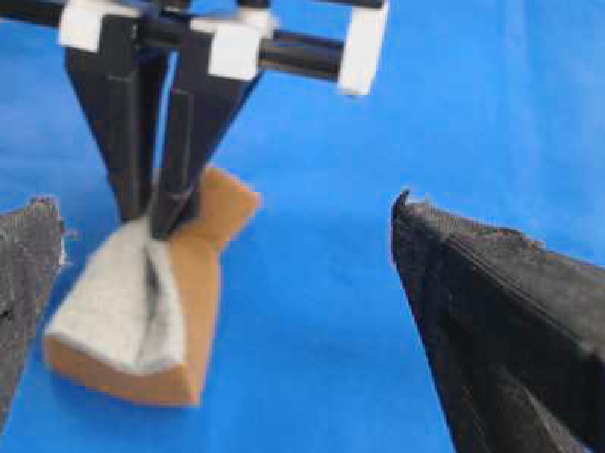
> Between the surface at (504, 399) and the surface at (105, 447), how far is it?
1: 581 millimetres
2: 219 millimetres
3: 357 millimetres
2
> Please tell me the depth of the surface at (105, 447) as seen from the camera.
1: 209 millimetres
2: 133 millimetres
3: 512 millimetres
4: 327 millimetres
4
> What's the range from the camera to the surface at (555, 314)?
1: 30 millimetres
2: 107 millimetres
3: 16 millimetres
4: 57 millimetres
2
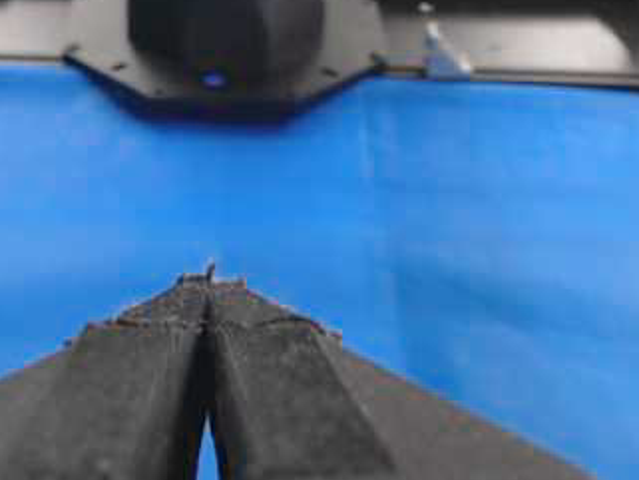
> Between the surface at (305, 174) and the surface at (14, 232), how far is it?
1: 154 millimetres
2: 274 millimetres
1
> Please tell me the depth of the surface at (174, 222) as seen from the camera.
1: 1106 millimetres
2: 340 millimetres
3: 614 millimetres
4: 1993 millimetres
3
> What's the range from the camera to the surface at (522, 200)?
1: 648 millimetres
2: 336 millimetres
1
